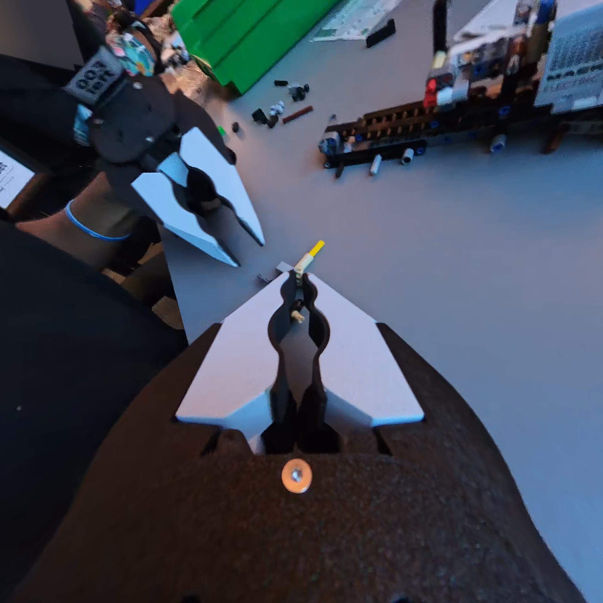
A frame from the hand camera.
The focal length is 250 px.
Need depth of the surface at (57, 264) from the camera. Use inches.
8.7

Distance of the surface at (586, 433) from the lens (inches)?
4.0

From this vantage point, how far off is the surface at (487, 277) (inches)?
5.6

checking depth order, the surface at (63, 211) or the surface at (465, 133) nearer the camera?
surface at (465, 133)

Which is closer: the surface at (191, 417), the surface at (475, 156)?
surface at (191, 417)

